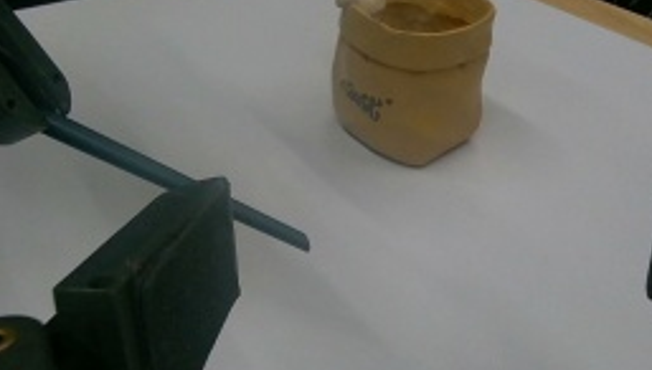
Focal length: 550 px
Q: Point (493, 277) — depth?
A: 0.231 m.
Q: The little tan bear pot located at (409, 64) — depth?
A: 0.252 m.
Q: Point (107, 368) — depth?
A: 0.069 m.
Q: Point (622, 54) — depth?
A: 0.379 m.
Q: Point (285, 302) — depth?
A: 0.229 m.
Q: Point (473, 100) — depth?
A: 0.278 m.
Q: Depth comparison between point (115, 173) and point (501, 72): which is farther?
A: Point (501, 72).
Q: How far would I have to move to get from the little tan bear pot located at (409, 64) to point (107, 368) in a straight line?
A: 0.209 m.
